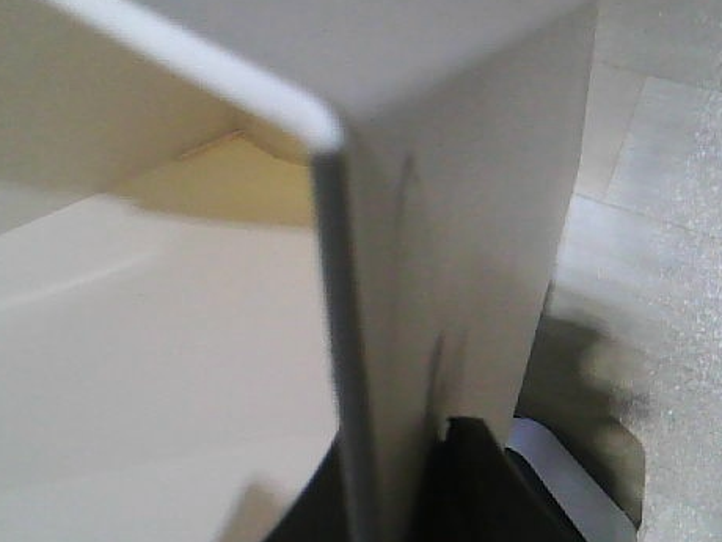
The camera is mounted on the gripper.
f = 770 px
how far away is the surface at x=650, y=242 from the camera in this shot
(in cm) It's about 69.7 centimeters away.
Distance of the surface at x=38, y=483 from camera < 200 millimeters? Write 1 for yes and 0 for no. 0
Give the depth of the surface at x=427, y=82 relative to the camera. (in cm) Maybe 8.8 centimeters.
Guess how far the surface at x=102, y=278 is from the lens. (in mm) That's 388 millimeters.
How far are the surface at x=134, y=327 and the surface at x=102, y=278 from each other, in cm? ~4.8 centimeters
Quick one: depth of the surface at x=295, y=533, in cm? Around 8.2 centimeters.
